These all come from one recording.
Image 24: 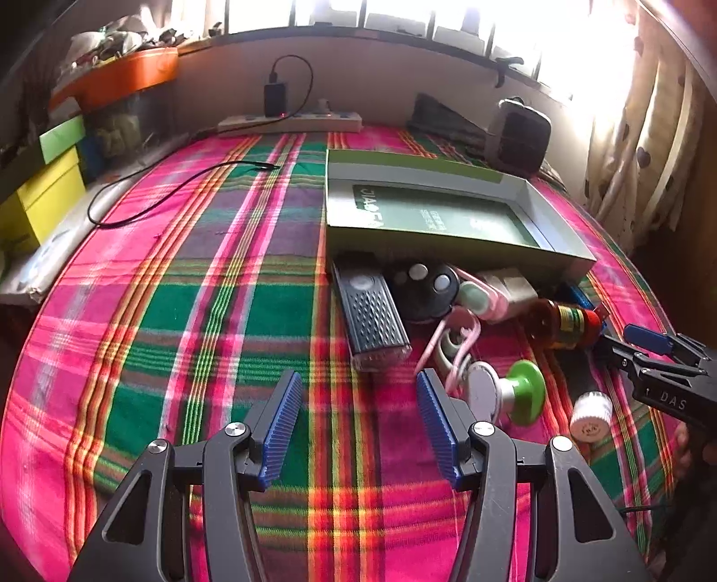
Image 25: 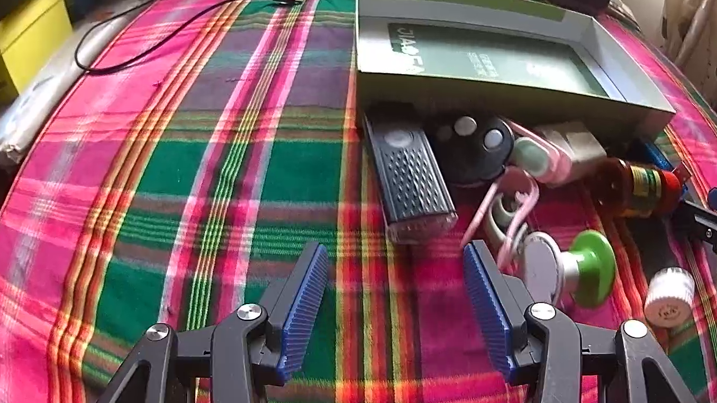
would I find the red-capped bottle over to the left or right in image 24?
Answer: Right.
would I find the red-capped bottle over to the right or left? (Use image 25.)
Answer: Right.
